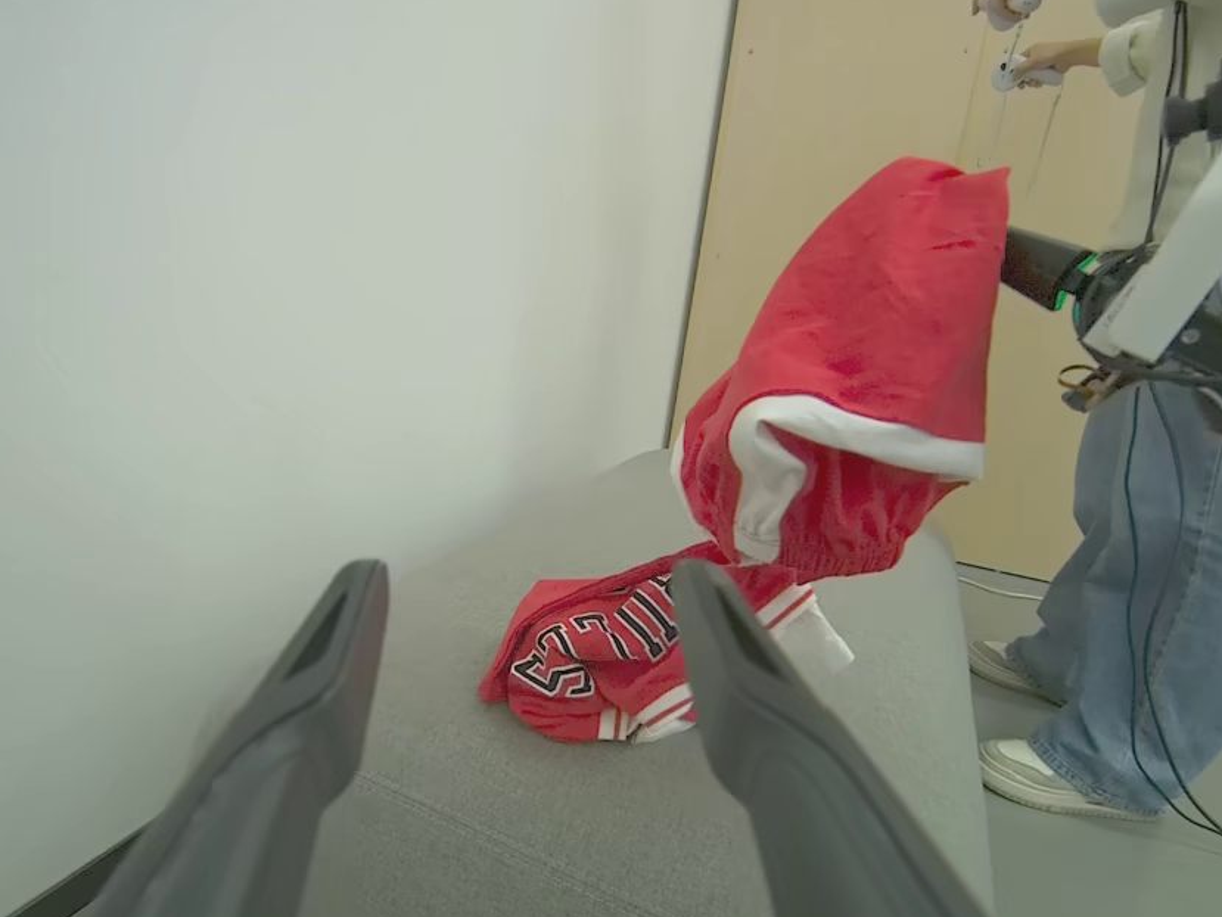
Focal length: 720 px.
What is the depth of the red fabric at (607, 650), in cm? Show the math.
True size ≈ 10.9 cm
Endpoints: (591, 580), (626, 734)
Apparent size = √((626 − 591)² + (734 − 580)²) = 158 px
Depth = focal length × true size ÷ apparent size = 720 × 10.9 ÷ 158 = 49.7 cm
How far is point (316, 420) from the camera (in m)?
0.901
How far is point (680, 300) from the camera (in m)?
2.093
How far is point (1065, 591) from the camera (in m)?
1.181
